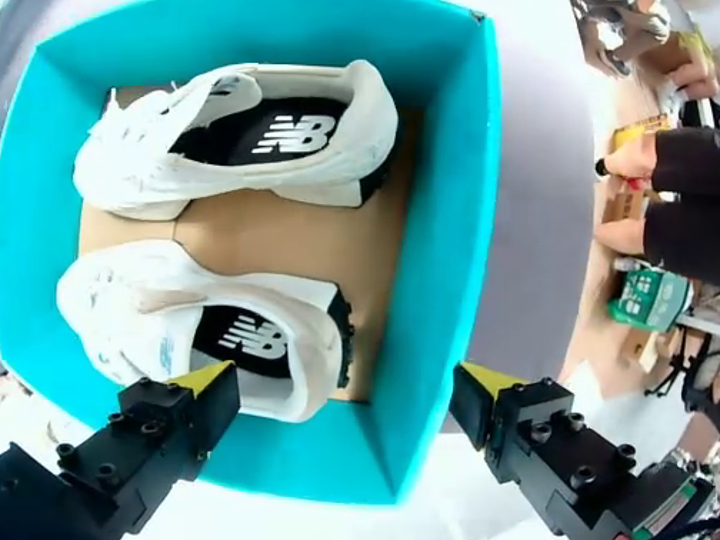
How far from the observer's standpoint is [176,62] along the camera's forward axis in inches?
7.14

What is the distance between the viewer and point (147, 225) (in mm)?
238

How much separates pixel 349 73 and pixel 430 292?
0.13 m

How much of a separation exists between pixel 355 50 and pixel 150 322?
0.22m

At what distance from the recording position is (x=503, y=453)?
0.07 metres

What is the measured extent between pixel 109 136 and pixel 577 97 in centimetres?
48.6

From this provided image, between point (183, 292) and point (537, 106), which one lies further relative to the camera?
point (537, 106)

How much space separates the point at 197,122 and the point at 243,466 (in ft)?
0.82

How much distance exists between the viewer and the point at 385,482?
0.17 m

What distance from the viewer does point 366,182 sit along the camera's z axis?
0.730 ft

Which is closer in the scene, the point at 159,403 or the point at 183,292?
the point at 159,403

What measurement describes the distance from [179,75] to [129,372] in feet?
0.86

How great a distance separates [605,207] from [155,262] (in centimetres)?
165.4

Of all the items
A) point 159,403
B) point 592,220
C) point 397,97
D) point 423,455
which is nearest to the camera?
point 159,403

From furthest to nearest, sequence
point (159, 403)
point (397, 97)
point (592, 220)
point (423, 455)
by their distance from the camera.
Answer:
point (592, 220), point (397, 97), point (423, 455), point (159, 403)

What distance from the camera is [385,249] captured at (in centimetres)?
26.0

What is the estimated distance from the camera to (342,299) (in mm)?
246

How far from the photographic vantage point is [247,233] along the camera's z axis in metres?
0.25

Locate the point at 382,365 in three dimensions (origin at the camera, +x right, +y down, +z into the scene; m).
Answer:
(0.019, 0.082, 0.252)

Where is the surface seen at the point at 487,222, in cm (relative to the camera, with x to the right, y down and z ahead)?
(5.8, -2.1, 12.6)

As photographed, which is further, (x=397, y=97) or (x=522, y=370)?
(x=522, y=370)

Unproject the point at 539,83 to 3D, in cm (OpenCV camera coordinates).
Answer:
(21.2, -21.1, 25.5)

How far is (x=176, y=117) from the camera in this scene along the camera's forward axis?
0.12m
